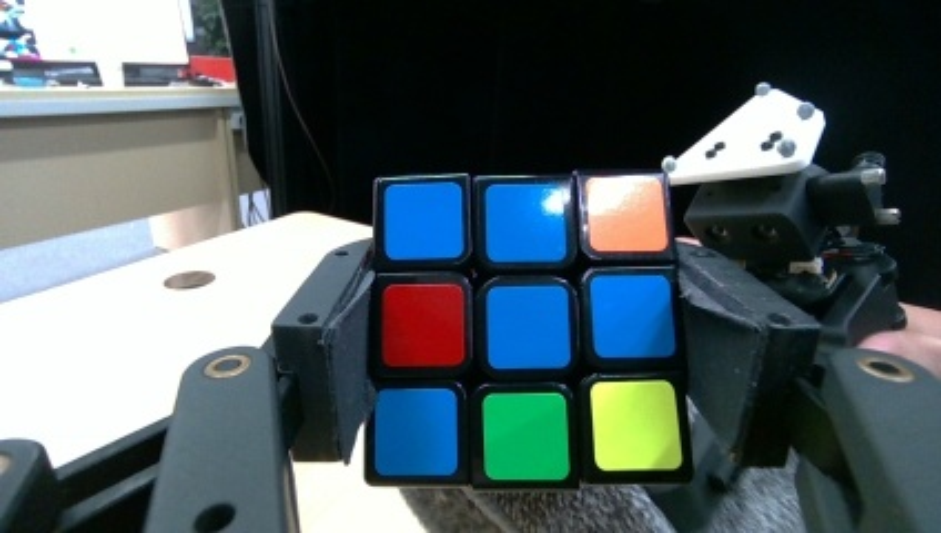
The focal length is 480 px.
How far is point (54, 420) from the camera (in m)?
0.300
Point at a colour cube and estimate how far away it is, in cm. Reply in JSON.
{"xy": [527, 358], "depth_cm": 9.2}
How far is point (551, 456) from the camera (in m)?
0.089
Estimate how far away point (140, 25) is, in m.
1.650
